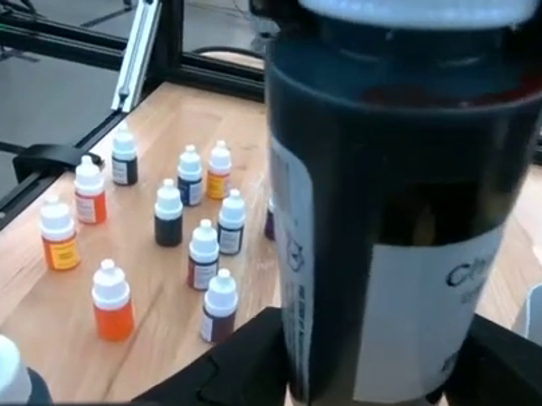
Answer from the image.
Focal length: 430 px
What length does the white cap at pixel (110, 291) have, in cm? About 2.6 cm
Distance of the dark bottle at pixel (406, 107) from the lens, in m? About 0.047 m
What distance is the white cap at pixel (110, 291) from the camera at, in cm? About 21.8 cm
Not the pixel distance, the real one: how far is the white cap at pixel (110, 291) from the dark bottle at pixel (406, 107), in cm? About 21.0 cm
